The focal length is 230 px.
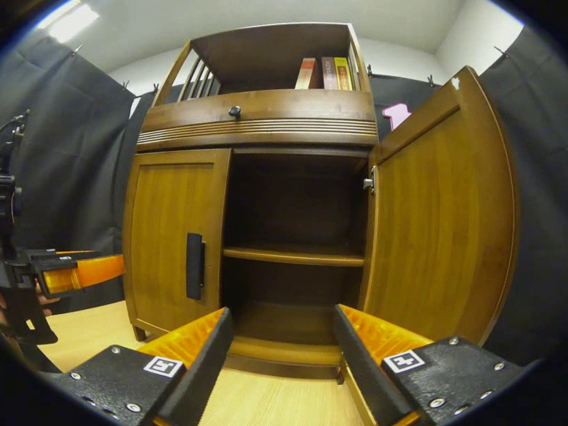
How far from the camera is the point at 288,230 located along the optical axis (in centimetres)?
77.8

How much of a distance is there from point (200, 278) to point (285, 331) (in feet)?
1.234

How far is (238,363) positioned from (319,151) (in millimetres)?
688

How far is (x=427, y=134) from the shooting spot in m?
0.192

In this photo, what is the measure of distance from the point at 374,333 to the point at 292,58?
37.11 inches

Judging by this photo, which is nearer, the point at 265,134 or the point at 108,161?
the point at 265,134

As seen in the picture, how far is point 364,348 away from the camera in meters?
0.088

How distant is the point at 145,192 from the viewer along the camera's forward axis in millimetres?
458

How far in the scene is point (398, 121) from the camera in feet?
2.858

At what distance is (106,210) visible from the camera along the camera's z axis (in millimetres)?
972

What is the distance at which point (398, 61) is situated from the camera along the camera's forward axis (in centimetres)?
92.0

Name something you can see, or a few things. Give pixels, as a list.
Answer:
- desk [273, 409]

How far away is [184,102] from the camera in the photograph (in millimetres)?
470

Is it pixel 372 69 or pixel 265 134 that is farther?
pixel 372 69

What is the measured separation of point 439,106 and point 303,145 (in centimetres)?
29.1

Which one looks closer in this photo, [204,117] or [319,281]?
[204,117]

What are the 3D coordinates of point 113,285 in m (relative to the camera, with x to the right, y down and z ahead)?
(-0.967, 0.487, 0.928)

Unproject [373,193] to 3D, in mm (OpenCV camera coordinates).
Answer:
(159, -39, 371)
